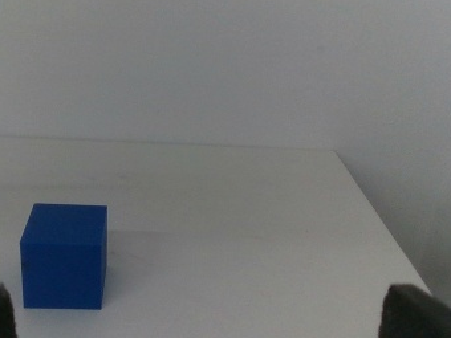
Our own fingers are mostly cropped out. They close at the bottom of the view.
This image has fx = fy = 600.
- What's the left-right separation from the fingertips to the blue cube? Use millimetres. Use signs: + is right.
= -71
- tcp to the blue cube along the approach axis, how far
Use millimetres.
= 233
